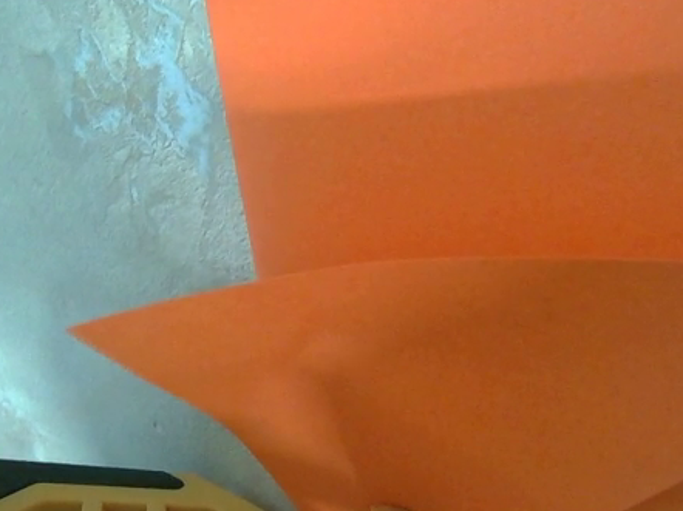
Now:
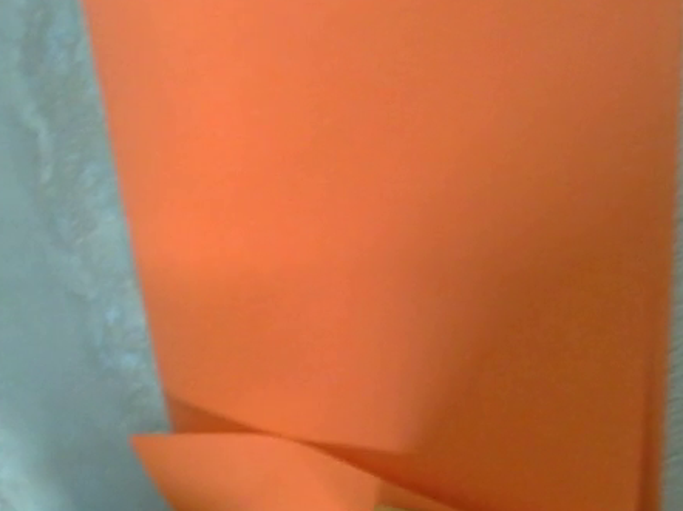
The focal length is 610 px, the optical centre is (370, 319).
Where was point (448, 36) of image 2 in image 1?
out of view
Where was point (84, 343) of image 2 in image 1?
[51, 124]
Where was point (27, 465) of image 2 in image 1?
[1, 334]
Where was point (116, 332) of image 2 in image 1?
[91, 84]
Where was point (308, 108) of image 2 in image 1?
out of view
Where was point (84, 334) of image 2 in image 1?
[50, 110]
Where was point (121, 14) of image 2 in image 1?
out of view
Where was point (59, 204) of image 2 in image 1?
out of view
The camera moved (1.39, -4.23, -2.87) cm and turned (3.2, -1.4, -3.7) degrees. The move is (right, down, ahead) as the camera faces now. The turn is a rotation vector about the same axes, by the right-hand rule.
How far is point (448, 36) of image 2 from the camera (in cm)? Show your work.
In image 1: out of view, so can't triangulate
Estimated depth: about 7.1 cm
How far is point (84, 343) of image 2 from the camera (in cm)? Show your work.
In image 1: (51, 124)
Lens distortion: small
Corrected for the turn = (51, 124) rotated by (-3.2, 1.4, 3.7) degrees = (87, 144)
Shift in y = 144 - 343 = -199 px
Pixels from centre = 144 - 319 = -175 px
Depth = (focal length * move down - pixels from centre * move ahead) / shift = (610 * (-4.23) - (-175) * (-2.87)) / (-199) = (-2580.3 - 502.25) / (-199) = -3082.55 / (-199) = 15.5 cm
